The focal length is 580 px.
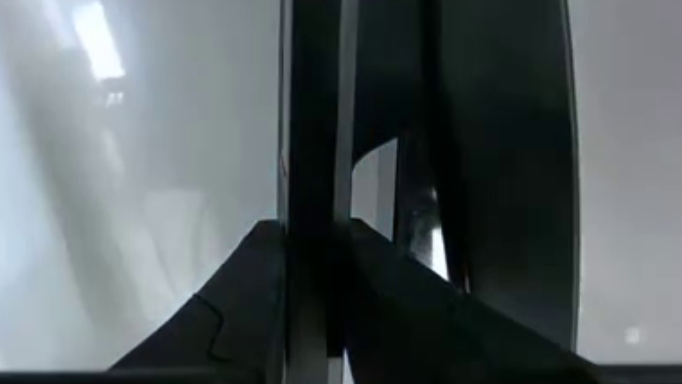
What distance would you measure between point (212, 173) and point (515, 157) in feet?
0.228

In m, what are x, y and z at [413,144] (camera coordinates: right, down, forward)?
(0.015, -0.010, 0.126)

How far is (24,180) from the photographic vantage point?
0.426ft

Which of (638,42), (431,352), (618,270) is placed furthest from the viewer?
(618,270)

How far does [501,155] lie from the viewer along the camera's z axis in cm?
12.5

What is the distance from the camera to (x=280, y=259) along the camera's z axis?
8.8 centimetres

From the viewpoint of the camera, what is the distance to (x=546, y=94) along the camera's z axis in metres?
0.123

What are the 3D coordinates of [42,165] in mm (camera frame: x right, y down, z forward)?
(-71, -6, 130)

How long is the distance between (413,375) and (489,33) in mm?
75

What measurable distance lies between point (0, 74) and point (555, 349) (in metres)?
0.121

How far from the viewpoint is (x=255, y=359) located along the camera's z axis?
0.061 m

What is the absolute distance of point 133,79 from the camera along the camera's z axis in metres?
0.130

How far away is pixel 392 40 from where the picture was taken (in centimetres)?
11.8

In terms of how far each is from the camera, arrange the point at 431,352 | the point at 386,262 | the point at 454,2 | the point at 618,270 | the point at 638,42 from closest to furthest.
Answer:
the point at 431,352
the point at 386,262
the point at 454,2
the point at 638,42
the point at 618,270

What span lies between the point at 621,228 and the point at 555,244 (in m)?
0.054

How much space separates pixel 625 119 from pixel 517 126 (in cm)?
4.8

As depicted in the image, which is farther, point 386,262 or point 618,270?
point 618,270

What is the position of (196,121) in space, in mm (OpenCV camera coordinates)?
(-35, -17, 137)

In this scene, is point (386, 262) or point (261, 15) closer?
point (386, 262)

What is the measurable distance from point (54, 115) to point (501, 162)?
10.0 centimetres

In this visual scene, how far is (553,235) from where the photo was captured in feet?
0.418

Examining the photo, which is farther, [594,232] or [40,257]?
[594,232]

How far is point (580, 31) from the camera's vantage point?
0.481 feet
